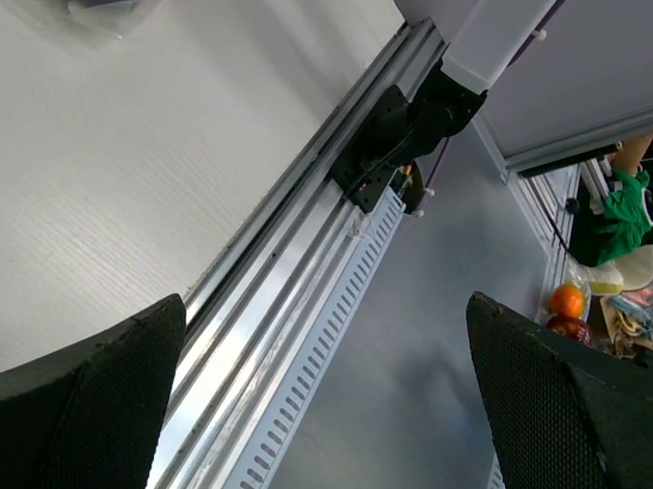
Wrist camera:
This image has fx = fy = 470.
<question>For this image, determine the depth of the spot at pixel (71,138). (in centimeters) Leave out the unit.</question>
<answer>33.1</answer>
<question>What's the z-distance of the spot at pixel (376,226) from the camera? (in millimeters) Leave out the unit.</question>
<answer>555</answer>
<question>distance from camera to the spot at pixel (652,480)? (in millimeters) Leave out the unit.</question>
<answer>64</answer>
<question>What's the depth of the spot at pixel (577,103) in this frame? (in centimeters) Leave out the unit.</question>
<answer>74.6</answer>
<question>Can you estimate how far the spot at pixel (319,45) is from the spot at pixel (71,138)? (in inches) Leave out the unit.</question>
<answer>12.5</answer>
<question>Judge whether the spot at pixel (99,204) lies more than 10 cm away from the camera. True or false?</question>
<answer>true</answer>
